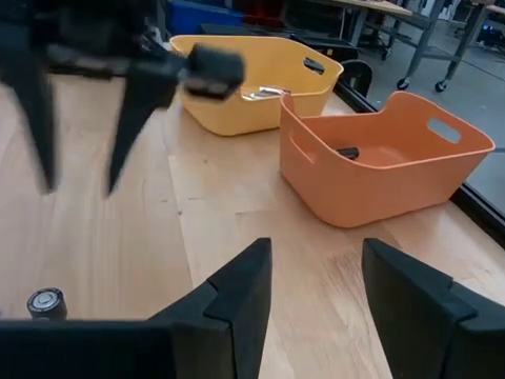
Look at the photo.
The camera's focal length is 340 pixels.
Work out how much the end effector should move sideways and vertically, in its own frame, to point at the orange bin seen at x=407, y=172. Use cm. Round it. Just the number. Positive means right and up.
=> (9, -3)
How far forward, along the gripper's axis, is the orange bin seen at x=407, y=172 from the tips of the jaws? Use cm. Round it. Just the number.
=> 18
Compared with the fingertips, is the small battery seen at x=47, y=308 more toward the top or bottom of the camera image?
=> Bottom.
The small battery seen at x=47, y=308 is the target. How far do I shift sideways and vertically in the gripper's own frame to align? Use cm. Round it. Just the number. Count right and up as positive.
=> (-12, -5)
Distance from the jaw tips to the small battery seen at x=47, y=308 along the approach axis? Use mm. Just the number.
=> 33
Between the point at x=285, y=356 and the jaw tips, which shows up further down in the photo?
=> The point at x=285, y=356.
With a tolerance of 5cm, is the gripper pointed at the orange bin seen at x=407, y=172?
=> No.
